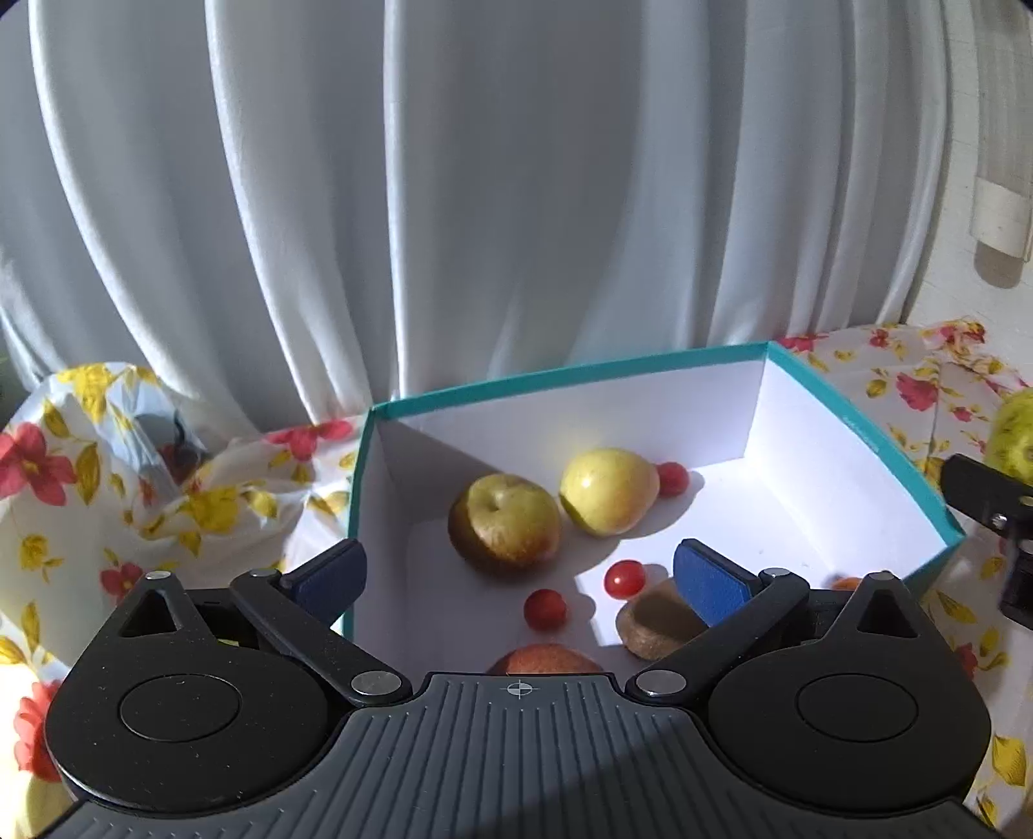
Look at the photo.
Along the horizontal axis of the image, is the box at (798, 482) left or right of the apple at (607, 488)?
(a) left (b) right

(b) right

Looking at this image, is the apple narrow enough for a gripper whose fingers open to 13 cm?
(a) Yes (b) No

(a) Yes

